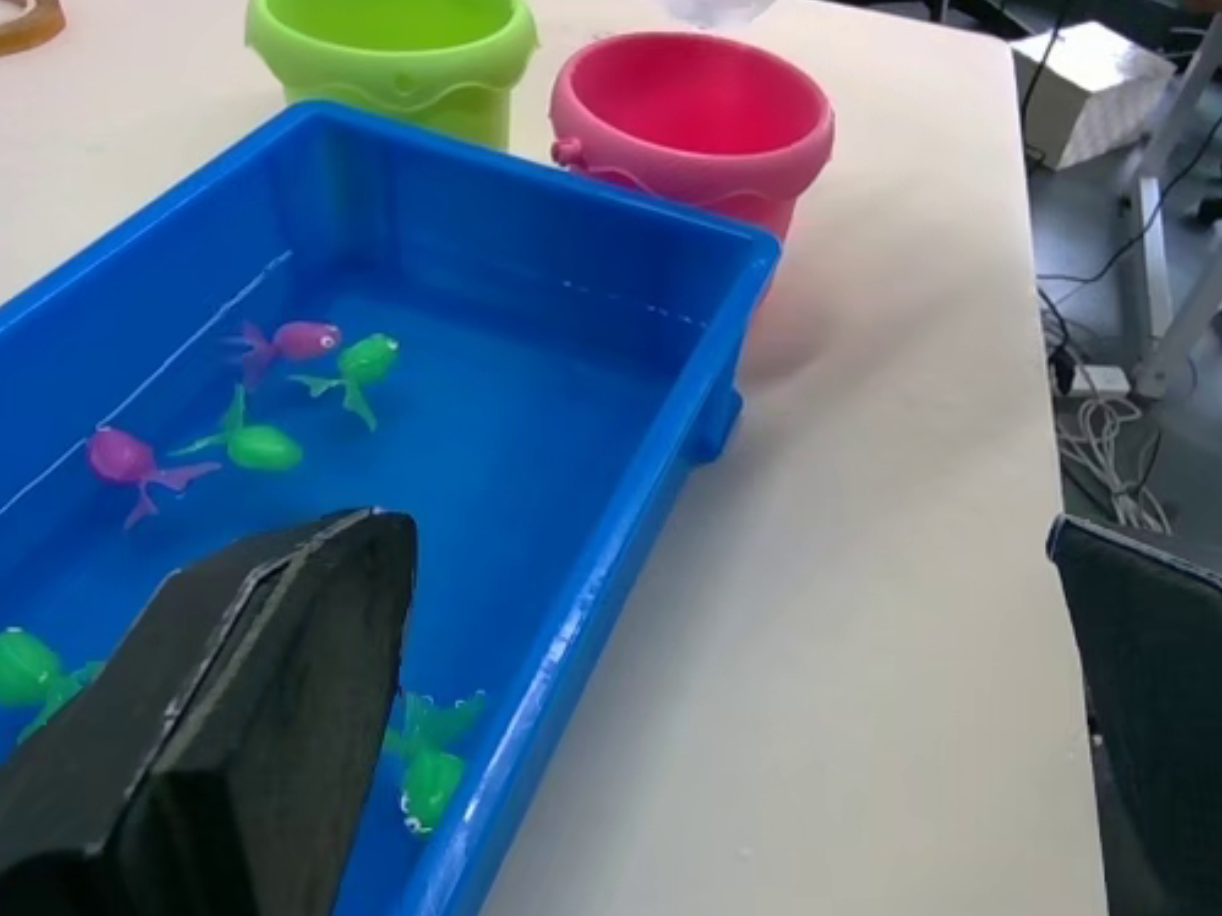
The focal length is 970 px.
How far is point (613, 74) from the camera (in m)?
0.40
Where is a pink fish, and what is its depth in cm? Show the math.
Position in the image: (297, 341)
Edge pixels: (239, 359), (317, 324)
Apparent size = sqrt((317 - 239)**2 + (359 - 324)**2) = 85 px
True size ~ 2.9 cm
Distance from the camera = focal length * true size / apparent size = 970 * 2.9 / 85 = 33.1 cm
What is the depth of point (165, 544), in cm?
29.1
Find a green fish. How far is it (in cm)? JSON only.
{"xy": [366, 361], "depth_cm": 34.1}
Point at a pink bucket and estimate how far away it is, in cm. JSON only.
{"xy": [699, 121], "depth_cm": 43.0}
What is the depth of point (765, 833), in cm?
27.5
